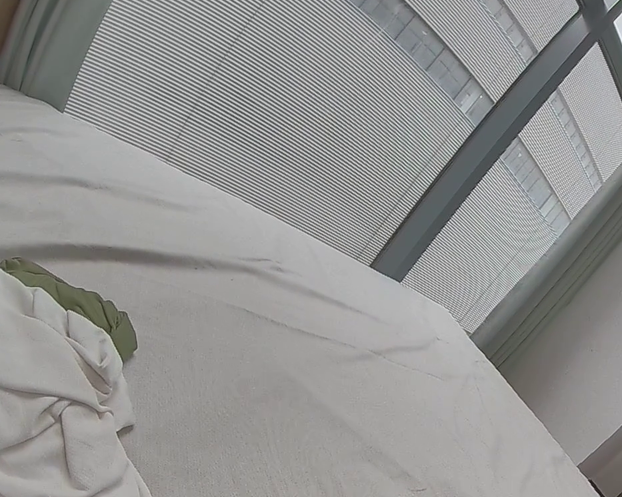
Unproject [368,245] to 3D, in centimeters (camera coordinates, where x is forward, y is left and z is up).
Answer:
(152.8, -24.8, 1.8)

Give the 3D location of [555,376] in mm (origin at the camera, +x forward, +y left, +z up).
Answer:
(1584, -1418, -682)

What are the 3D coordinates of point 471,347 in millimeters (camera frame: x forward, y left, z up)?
(1242, -636, -376)

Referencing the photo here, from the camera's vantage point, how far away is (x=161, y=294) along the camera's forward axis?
459 millimetres

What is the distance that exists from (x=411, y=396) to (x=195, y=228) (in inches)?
21.25

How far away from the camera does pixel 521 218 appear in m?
1.534

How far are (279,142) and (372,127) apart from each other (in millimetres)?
349

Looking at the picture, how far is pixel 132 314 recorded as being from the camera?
394 mm

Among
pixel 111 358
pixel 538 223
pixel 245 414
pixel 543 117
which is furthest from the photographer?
pixel 538 223

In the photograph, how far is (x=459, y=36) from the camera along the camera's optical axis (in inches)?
48.52

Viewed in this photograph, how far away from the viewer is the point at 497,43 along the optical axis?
127.0cm

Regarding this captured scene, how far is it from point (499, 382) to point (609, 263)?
1316 mm

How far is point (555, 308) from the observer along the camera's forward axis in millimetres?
1713

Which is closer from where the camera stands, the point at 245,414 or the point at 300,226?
the point at 245,414

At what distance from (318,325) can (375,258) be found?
38.75 inches

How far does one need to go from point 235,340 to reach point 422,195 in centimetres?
124.4

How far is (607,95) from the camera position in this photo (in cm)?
137.3

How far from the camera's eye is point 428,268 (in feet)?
5.049

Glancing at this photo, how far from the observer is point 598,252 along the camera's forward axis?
160.5 centimetres

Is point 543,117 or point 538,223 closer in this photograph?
point 543,117

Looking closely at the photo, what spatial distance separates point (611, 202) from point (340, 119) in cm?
148.6

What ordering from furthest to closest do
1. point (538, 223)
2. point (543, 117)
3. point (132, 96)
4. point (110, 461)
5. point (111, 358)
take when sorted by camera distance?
1. point (538, 223)
2. point (543, 117)
3. point (132, 96)
4. point (111, 358)
5. point (110, 461)
